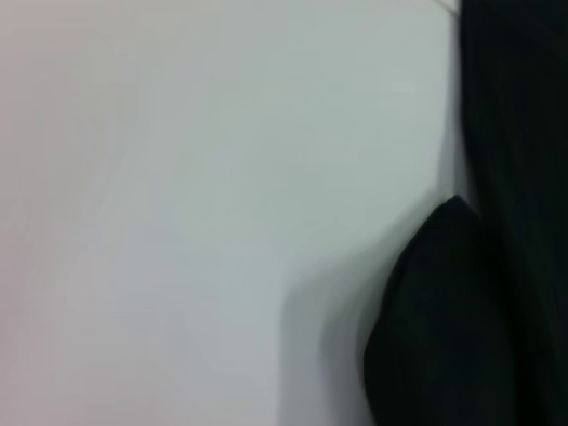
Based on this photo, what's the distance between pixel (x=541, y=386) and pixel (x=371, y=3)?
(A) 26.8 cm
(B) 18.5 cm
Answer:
B
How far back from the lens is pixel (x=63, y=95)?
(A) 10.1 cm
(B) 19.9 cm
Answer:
B
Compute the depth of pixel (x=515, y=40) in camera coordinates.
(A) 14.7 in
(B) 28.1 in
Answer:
A
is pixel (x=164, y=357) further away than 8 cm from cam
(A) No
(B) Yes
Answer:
B
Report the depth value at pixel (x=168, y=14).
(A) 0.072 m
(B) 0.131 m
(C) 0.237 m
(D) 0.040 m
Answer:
C
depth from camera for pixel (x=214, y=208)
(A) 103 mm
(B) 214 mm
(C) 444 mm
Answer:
B
